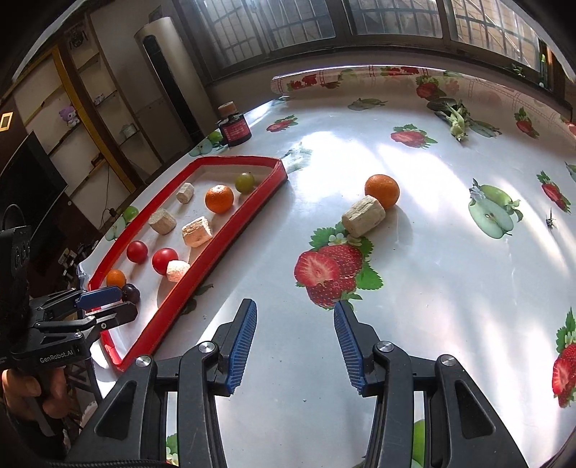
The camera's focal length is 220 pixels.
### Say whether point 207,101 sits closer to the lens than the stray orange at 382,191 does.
Nope.

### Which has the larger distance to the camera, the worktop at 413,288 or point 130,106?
Point 130,106.

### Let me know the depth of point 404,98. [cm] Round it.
38 centimetres.

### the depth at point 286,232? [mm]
222 millimetres.

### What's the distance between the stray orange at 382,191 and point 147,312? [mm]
277 millimetres.

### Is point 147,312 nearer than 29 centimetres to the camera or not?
Yep.

